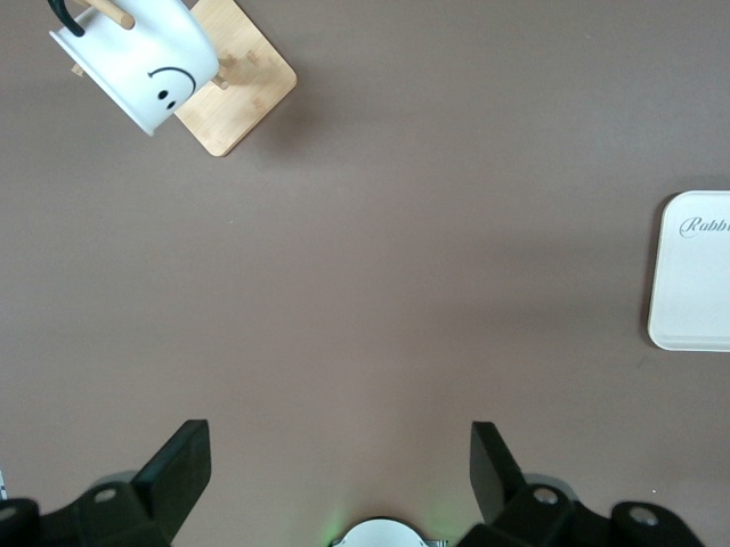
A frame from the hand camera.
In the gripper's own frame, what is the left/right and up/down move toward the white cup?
6.1 inches to the left and 8.1 inches up
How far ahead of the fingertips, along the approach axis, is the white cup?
7.3 inches
